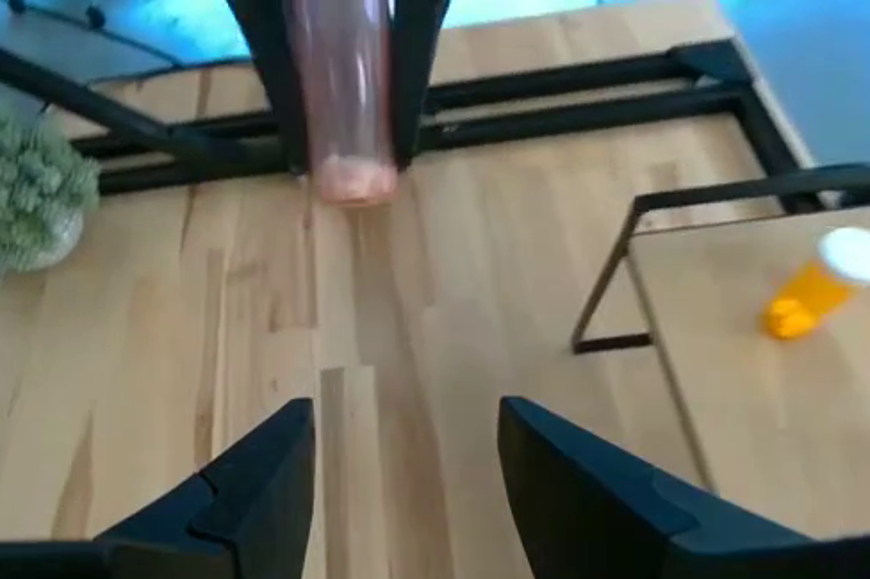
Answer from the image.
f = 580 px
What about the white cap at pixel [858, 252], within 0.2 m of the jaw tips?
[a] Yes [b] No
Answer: b
